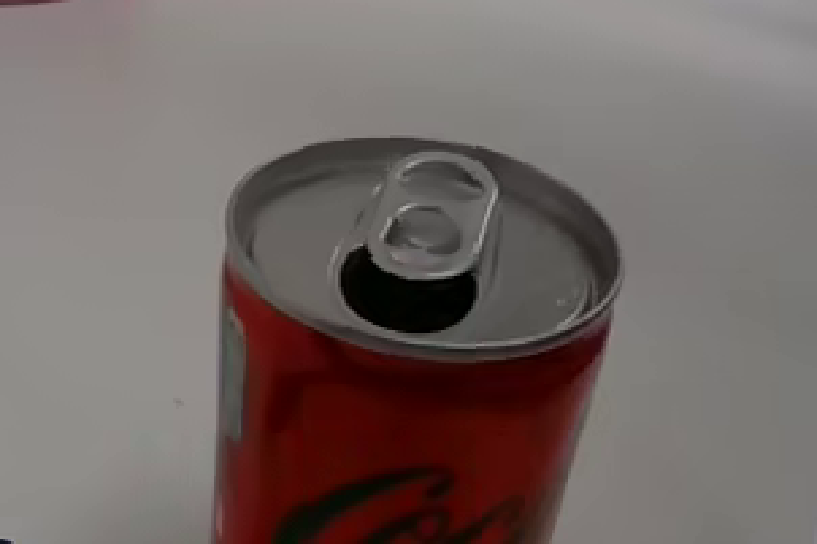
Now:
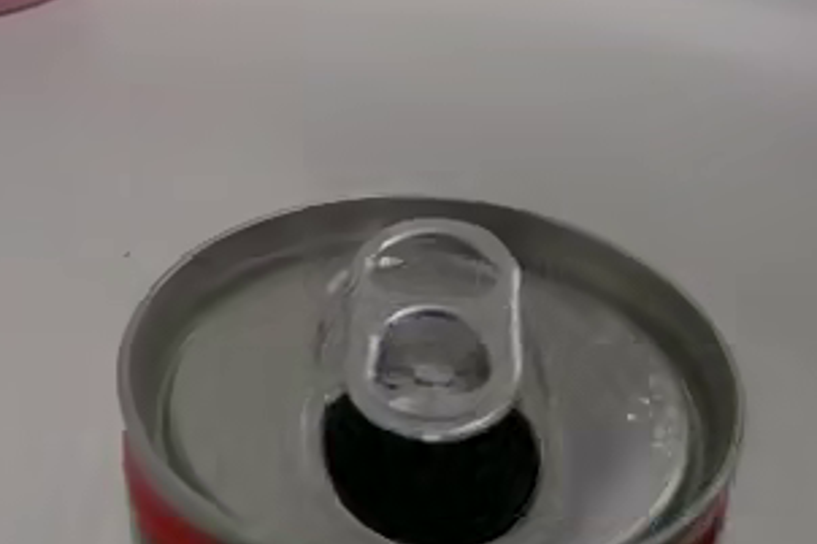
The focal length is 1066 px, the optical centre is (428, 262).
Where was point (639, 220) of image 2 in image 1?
[632, 209]
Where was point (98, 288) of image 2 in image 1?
[175, 235]
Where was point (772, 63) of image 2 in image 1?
[756, 82]
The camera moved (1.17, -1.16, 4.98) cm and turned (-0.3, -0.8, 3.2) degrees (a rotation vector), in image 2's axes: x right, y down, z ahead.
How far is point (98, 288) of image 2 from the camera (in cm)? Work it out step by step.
Match in image 1: (175, 235)
Lens distortion: small
With the camera's turn undone = (175, 235) rotated by (0.3, 0.8, -3.2) degrees = (189, 243)
Disparity in x = 189 − 98 = 91 px
Pixels from centre = 189 − 428 = -239 px
Depth = (focal length × move right − pixels from centre × move ahead) / disparity = (1066 × 1.17 − (-239) × 4.98) / 91 = (1247.22 − (-1190.22)) / 91 = 2437.44 / 91 = 26.8 cm
